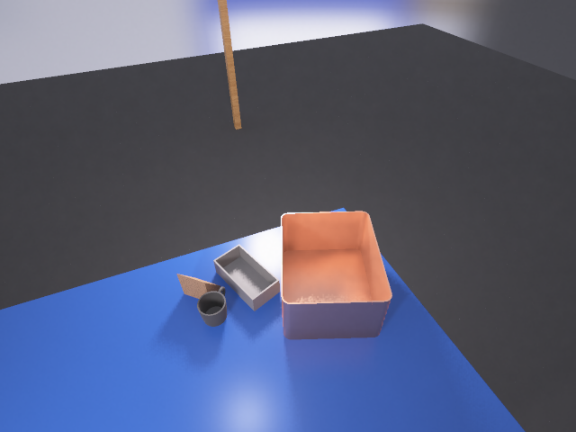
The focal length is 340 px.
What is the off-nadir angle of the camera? Roughly 47°
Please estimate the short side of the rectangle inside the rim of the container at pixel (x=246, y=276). Roughly 0.088 meters
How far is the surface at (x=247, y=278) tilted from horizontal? Roughly 0°
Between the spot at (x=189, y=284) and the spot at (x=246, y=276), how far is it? Roughly 0.172 meters
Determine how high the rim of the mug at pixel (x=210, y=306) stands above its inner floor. Roughly 0.062 meters
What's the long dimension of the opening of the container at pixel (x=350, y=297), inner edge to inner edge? Roughly 0.305 meters
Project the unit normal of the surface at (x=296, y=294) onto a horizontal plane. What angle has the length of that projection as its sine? Roughly 0°
